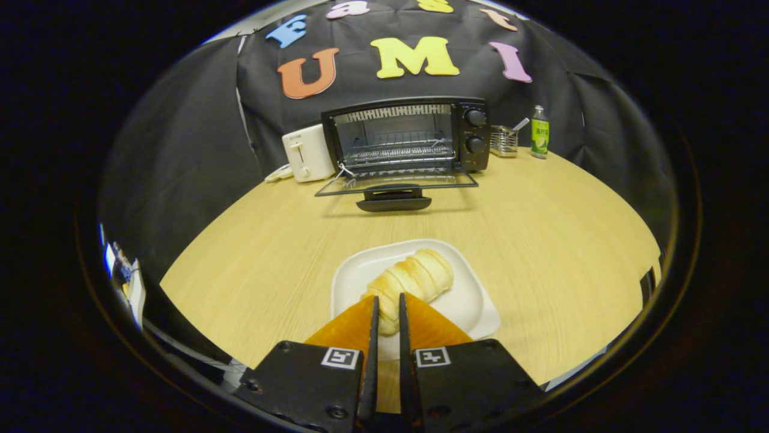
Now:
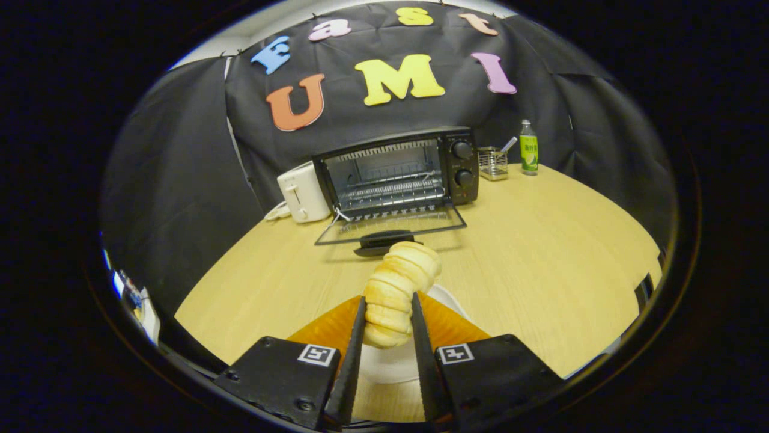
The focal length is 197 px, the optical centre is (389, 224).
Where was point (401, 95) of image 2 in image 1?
[415, 71]
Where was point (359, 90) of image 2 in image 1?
[372, 64]
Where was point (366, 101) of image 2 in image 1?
[379, 74]
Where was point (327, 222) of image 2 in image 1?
[330, 179]
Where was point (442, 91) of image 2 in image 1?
[456, 71]
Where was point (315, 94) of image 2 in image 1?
[328, 66]
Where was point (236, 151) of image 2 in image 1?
[241, 118]
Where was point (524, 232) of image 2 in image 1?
[534, 204]
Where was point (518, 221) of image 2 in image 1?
[527, 193]
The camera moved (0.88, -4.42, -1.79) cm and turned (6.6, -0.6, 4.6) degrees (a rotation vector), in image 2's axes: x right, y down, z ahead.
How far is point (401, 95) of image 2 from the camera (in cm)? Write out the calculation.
Match in image 1: (415, 71)
Lens distortion: too large to triangulate
Estimated depth: about 63.5 cm
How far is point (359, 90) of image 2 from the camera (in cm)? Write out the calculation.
Match in image 1: (372, 64)
Lens distortion: too large to triangulate
Estimated depth: about 63.2 cm
